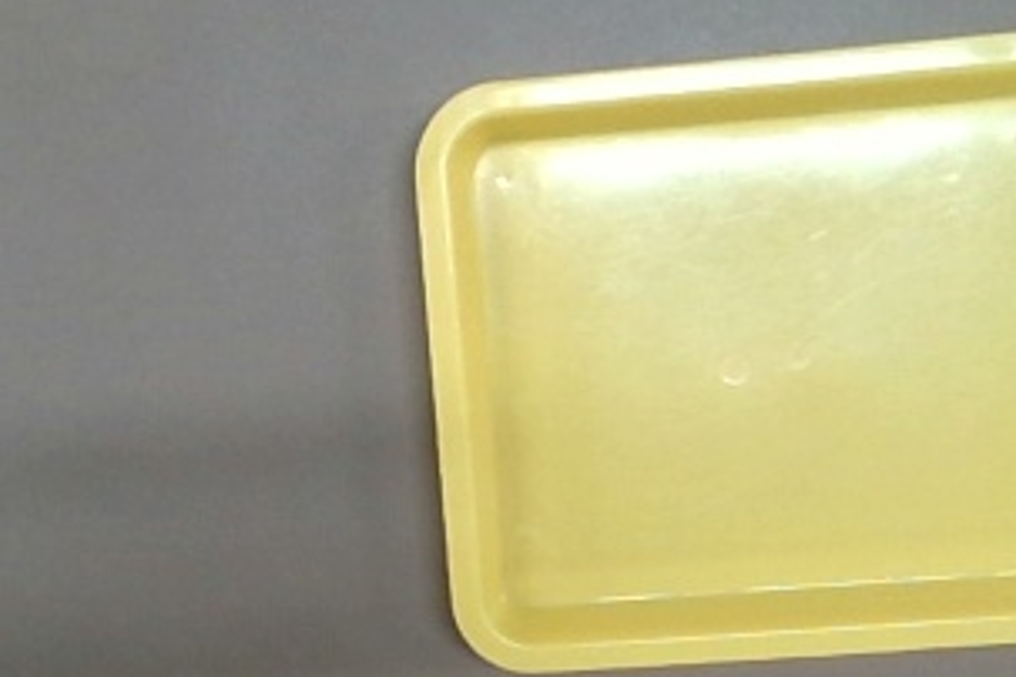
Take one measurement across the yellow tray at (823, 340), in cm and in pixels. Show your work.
Physical size ≈ 26.0 cm
Edge pixels: (811, 56), (852, 647)
Size in pixels = √((852 − 811)² + (647 − 56)²) = 592 px
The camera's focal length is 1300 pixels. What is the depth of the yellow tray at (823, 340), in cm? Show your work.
Distance = focal length × physical size / size in pixels = 1300 × 26.0 / 592 = 57.1 cm
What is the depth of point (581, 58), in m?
0.57
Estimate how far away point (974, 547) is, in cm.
60.6
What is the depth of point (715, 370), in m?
0.60
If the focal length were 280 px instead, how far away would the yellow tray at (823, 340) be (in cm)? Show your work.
Distance = focal length × physical size / size in pixels = 280 × 26.0 / 592 = 12.3 cm
